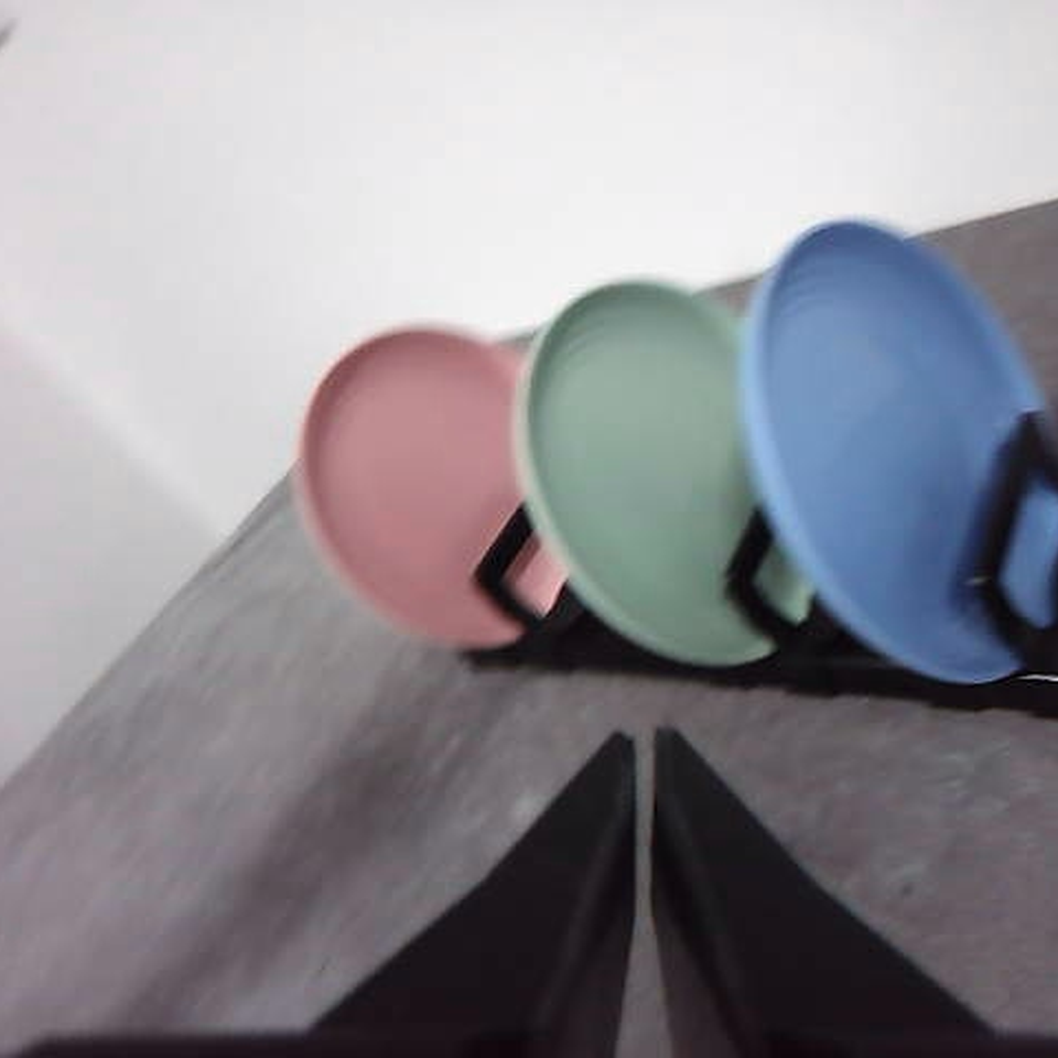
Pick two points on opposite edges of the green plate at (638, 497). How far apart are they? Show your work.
Physical size ≈ 18.0 cm
Edge pixels: (616, 286), (654, 650)
Size in the image = √((654 − 616)² + (650 − 286)²) = 366 px
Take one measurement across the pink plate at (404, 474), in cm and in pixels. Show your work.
Physical size ≈ 18.0 cm
Edge pixels: (407, 331), (407, 629)
Size in the image = 629 − 331 = 298 px
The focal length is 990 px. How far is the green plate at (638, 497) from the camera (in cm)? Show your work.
Distance = focal length × physical size / size in the image = 990 × 18.0 / 366 = 48.7 cm
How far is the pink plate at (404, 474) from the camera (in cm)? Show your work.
Distance = focal length × physical size / size in the image = 990 × 18.0 / 298 = 59.8 cm
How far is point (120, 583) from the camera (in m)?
1.572
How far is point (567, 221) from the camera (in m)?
0.906
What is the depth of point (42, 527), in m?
1.476
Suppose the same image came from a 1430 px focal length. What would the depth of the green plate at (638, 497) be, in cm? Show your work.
Distance = focal length × physical size / size in the image = 1430 × 18.0 / 366 = 70.3 cm
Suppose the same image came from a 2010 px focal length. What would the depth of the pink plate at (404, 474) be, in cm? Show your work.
Distance = focal length × physical size / size in the image = 2010 × 18.0 / 298 = 121.4 cm
